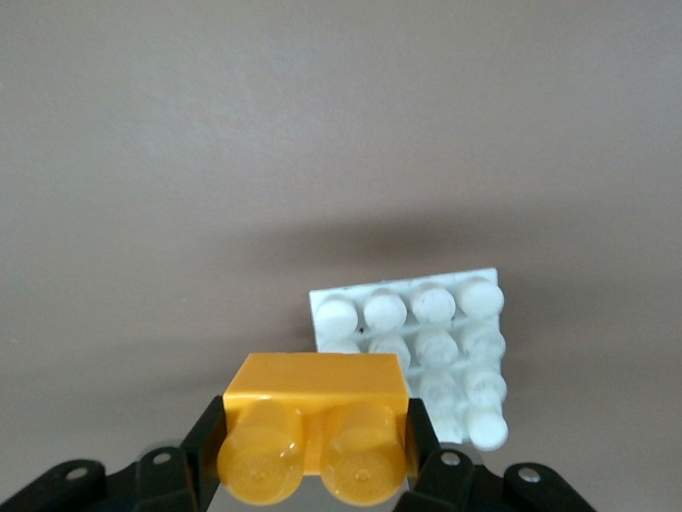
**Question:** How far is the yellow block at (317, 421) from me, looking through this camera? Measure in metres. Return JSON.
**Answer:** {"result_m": 0.134}

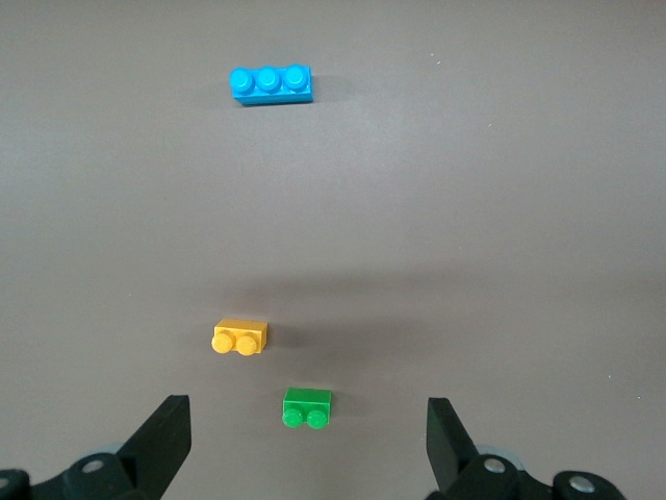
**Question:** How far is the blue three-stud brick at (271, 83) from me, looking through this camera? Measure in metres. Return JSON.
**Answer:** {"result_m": 0.458}

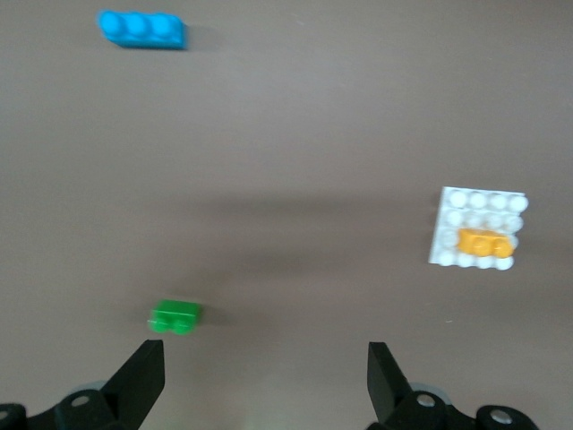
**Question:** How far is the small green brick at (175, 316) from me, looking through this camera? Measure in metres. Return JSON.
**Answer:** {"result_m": 0.542}

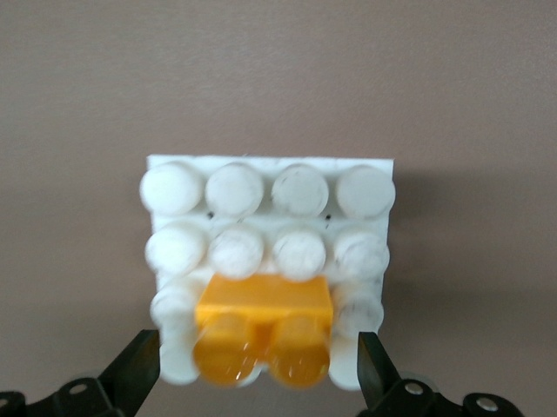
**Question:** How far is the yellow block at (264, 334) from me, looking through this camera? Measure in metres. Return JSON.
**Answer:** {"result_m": 0.149}

